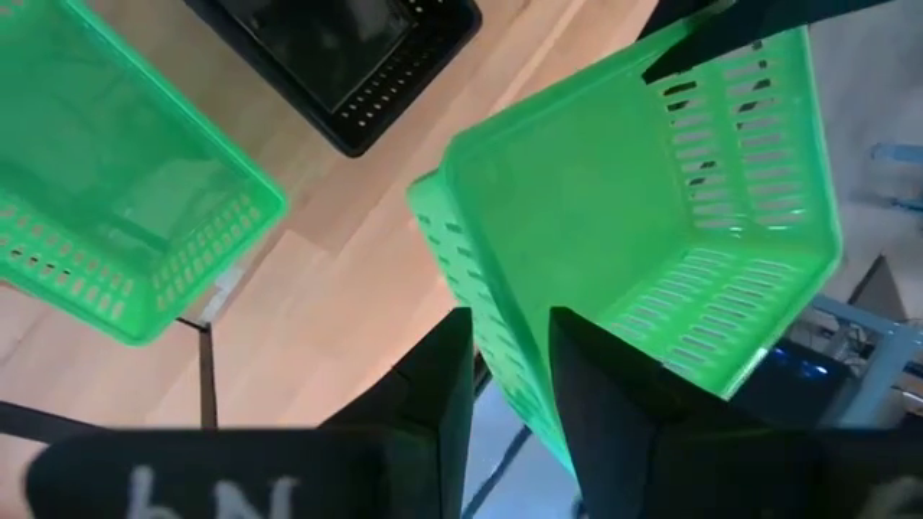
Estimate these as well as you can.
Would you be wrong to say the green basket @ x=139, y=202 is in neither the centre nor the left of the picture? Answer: yes
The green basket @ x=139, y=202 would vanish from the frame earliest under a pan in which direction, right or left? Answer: right
